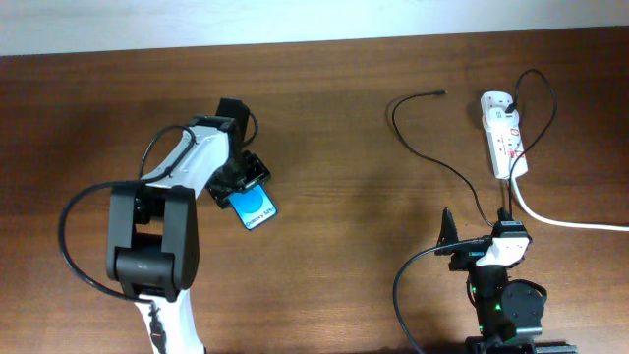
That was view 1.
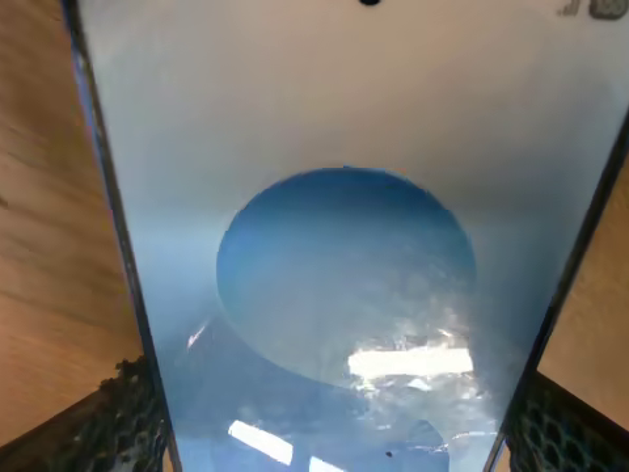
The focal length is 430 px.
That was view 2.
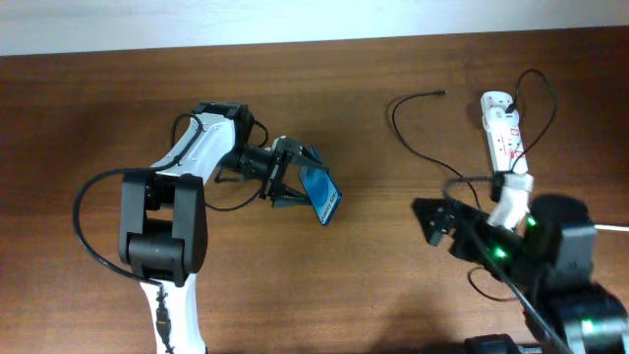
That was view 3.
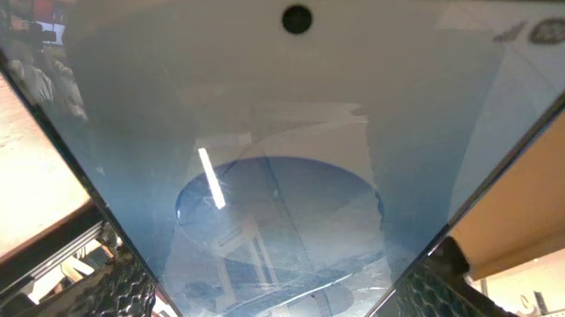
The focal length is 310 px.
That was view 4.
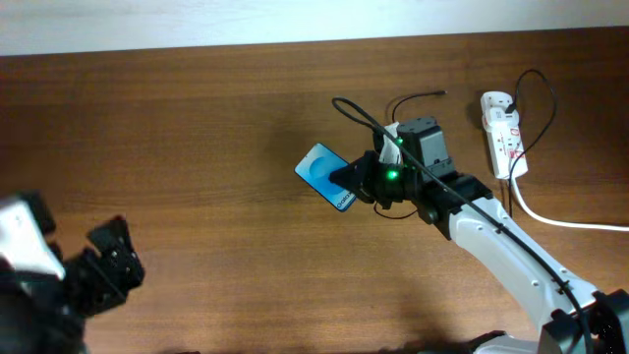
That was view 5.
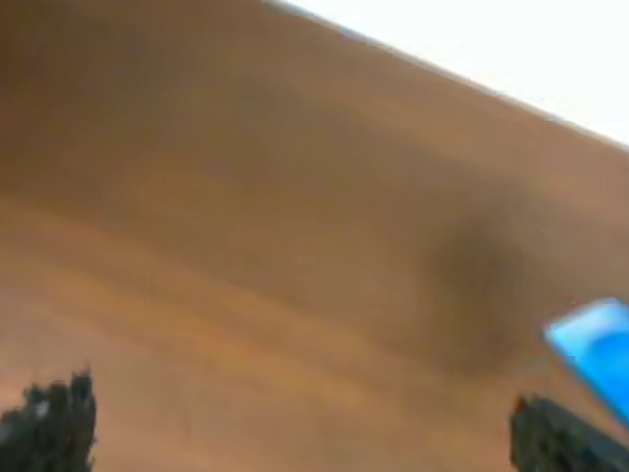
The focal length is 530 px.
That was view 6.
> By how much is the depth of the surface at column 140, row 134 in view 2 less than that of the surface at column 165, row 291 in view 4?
0.9in
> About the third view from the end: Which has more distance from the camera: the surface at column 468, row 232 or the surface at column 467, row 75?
the surface at column 468, row 232
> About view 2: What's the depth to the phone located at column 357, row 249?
2.8in
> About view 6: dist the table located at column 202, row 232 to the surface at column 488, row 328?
12.9in
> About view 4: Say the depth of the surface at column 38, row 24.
1.7in
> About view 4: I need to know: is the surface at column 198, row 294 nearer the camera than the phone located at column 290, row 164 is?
no
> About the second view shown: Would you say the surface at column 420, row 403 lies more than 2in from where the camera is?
yes
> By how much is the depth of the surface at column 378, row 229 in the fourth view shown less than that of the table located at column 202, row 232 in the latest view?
19.1in
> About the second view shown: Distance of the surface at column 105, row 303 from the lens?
3.6in
